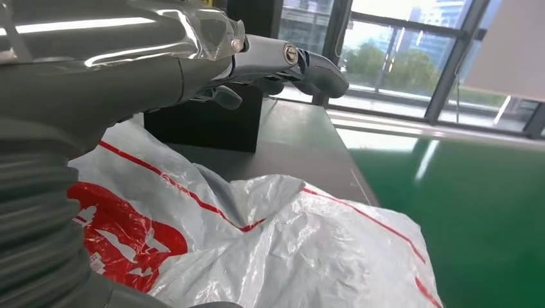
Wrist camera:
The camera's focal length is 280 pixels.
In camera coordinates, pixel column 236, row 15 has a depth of 31.7 cm.
